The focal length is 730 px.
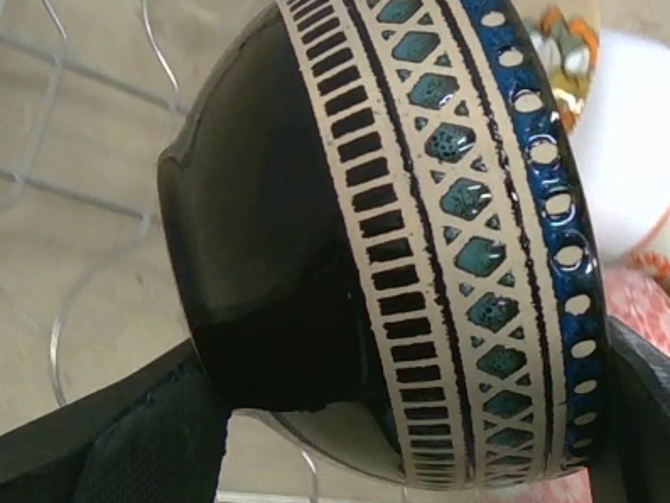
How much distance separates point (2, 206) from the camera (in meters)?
0.27

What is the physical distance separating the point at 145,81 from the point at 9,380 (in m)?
0.12

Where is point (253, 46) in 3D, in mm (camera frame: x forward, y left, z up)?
(120, 13, 33)

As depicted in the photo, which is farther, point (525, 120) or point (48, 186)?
point (48, 186)

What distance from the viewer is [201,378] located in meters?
0.13

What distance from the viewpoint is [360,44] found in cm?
10.6

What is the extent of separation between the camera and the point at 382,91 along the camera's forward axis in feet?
0.34

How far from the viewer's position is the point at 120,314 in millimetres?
283

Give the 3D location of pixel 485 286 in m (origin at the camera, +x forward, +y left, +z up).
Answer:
(0.100, -0.021, -0.005)

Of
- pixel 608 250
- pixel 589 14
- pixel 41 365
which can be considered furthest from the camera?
pixel 608 250

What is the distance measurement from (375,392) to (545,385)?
0.03 metres

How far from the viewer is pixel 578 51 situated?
0.758 ft

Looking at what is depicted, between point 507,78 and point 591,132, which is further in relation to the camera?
point 591,132

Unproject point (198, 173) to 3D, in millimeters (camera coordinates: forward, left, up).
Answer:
(119, 21, 13)

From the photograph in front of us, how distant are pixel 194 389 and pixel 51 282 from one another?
16.5 centimetres

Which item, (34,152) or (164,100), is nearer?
(34,152)

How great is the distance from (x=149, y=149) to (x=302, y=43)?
0.663 ft

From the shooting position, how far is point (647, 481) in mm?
108

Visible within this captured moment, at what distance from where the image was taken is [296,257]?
0.351 ft

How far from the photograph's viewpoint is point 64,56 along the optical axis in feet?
0.95

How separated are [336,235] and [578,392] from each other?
44 mm

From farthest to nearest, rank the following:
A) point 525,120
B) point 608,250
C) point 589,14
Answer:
point 608,250 > point 589,14 > point 525,120
